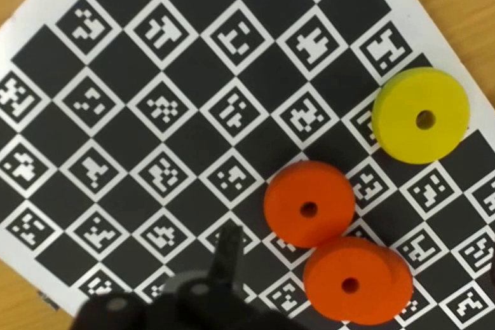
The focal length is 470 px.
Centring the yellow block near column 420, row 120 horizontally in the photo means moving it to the left.
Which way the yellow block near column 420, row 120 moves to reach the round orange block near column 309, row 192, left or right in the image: left.
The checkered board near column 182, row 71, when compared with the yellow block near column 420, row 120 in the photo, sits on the left.
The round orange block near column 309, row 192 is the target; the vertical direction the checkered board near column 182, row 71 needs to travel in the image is down.
